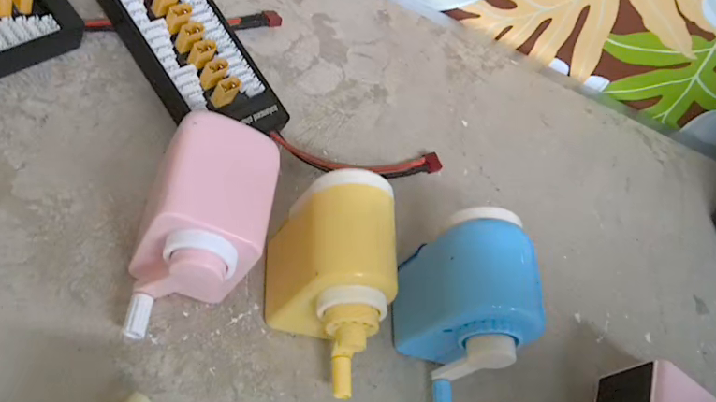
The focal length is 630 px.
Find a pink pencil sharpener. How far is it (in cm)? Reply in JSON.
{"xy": [205, 221], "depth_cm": 28.5}
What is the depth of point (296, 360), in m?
0.364
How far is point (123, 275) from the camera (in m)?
0.342
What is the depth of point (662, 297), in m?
0.521
